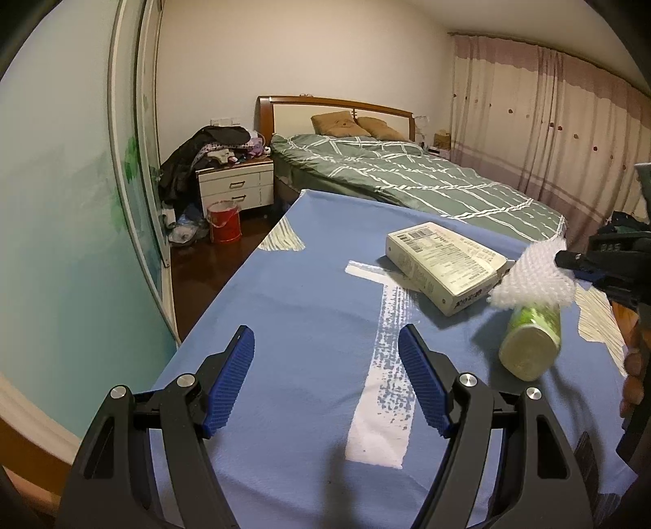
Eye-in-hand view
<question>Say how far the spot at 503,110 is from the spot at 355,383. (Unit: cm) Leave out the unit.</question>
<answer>343.7</answer>
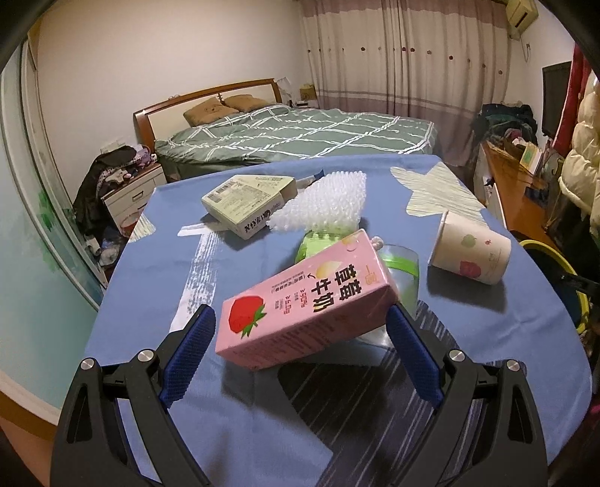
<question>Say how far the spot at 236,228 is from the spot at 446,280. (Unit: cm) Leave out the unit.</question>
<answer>25.2</answer>
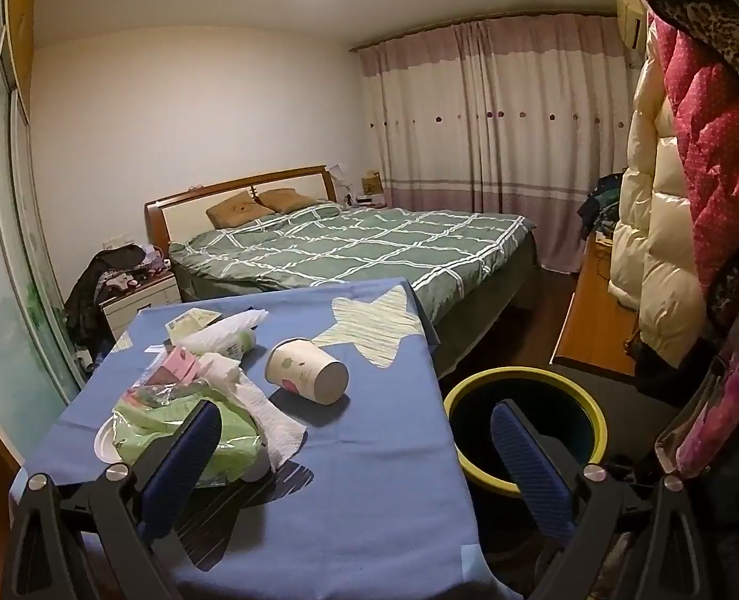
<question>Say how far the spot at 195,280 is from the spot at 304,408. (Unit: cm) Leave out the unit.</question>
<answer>178.1</answer>
